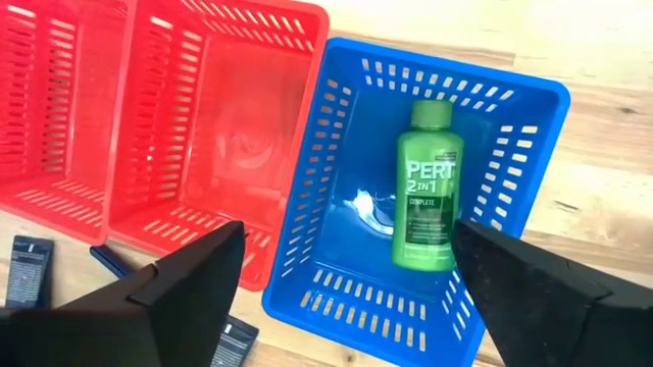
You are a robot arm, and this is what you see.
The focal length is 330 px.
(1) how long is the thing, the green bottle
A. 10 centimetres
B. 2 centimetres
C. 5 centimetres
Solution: A
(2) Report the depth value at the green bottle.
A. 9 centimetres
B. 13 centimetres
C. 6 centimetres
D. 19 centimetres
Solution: D
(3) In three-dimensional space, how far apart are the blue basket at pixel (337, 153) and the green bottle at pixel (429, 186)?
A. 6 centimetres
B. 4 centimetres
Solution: A
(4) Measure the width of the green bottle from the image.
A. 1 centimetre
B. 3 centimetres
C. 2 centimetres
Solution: B
